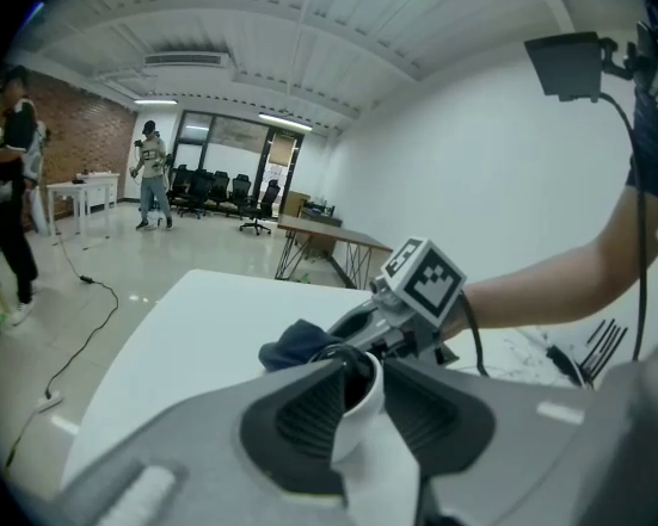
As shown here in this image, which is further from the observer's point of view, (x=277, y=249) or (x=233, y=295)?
(x=277, y=249)

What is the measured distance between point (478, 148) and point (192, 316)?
156.8 centimetres

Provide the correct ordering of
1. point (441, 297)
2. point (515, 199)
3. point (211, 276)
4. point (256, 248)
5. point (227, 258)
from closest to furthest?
point (441, 297) < point (211, 276) < point (515, 199) < point (227, 258) < point (256, 248)

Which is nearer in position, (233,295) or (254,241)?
(233,295)

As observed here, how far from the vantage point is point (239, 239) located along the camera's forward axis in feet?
9.817

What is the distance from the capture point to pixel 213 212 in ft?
13.379

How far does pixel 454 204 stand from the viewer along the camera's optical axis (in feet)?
3.302

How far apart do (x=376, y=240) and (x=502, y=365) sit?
1.611 m

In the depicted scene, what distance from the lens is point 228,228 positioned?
3.370 meters

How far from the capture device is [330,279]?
7.690 feet

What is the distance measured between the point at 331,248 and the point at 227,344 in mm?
2809

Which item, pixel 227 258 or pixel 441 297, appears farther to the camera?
pixel 227 258

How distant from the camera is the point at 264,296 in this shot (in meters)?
0.366

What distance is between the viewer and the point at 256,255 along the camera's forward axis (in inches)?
99.81

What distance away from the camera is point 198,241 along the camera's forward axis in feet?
8.139

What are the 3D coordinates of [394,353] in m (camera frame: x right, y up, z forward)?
(0.070, -0.101, 0.176)

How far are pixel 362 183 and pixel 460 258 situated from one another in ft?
5.943

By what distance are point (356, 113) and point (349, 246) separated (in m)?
2.757

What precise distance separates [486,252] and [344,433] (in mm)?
1096

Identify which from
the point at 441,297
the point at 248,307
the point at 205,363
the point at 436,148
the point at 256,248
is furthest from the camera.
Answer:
the point at 256,248

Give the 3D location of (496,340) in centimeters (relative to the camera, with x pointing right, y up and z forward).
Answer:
(47.2, -22.3, 35.7)

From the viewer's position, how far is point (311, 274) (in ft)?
7.683

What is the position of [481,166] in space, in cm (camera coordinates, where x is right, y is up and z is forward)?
(93.0, 63.4, 81.7)
